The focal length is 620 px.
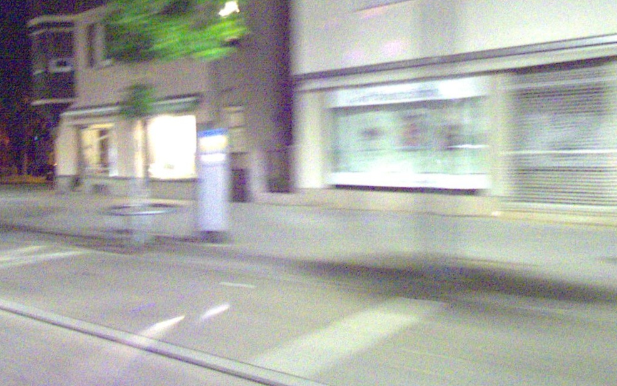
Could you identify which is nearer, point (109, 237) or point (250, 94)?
point (109, 237)

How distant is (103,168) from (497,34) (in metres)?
19.0

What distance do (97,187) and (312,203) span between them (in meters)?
9.83

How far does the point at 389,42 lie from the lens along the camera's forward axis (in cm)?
1334

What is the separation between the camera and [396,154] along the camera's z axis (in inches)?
555

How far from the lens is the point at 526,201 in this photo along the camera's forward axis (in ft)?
39.4

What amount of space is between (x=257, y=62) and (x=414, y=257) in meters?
11.7

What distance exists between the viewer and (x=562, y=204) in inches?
456

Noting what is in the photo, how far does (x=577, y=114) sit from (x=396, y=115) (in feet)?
11.7

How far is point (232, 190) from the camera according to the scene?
17.6 meters

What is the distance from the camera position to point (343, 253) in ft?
28.7

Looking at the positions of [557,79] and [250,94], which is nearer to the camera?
[557,79]

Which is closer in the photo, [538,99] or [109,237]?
[109,237]

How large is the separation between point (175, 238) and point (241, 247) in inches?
55.1

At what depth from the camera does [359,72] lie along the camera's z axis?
13.7 m

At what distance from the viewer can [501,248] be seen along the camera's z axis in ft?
29.0

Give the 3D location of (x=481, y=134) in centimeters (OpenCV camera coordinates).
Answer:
(344, -114, 1283)

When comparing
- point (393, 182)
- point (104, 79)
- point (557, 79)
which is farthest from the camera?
point (104, 79)

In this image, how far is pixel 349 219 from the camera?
12152 mm

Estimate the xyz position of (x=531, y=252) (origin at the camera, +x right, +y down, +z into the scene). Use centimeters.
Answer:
(290, 74, 856)

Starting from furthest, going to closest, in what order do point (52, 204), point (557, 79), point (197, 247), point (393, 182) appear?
point (52, 204)
point (393, 182)
point (557, 79)
point (197, 247)

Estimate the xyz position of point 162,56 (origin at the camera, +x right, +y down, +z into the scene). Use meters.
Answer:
(-2.11, -1.90, 8.72)

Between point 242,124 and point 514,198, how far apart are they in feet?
28.9
